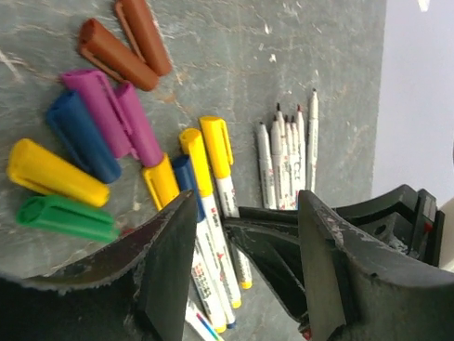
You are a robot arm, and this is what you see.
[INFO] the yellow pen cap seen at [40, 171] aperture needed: 1.3 centimeters.
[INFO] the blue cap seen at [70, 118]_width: 1.4 centimeters.
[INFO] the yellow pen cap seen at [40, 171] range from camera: 12.8 centimeters.
